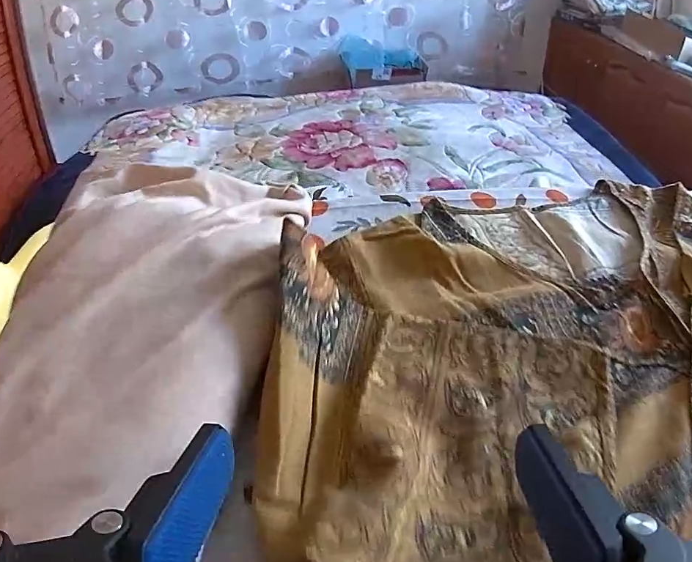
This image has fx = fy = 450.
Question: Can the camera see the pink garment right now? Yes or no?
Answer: Yes

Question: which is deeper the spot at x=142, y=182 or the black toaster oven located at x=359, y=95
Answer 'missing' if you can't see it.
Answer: missing

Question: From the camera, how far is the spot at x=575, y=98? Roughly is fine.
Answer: 1.73 meters from the camera.

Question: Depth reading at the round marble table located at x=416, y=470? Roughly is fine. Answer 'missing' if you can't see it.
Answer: missing

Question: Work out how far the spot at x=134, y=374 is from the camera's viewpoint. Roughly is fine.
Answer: It's roughly 0.16 meters from the lens.

